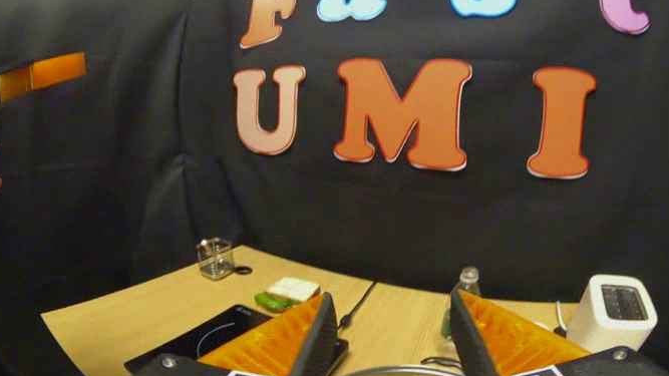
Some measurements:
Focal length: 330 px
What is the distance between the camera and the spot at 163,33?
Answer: ~91.0 centimetres
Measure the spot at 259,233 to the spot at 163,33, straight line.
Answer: ~83.2 centimetres
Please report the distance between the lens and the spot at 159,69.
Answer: ~93.2 centimetres
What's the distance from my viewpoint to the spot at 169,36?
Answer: ~91.9 centimetres
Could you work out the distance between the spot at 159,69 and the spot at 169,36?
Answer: ~13.6 centimetres
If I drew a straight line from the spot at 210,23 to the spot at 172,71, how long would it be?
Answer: ~21.7 centimetres
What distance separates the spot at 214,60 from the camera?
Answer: ~92.8 centimetres
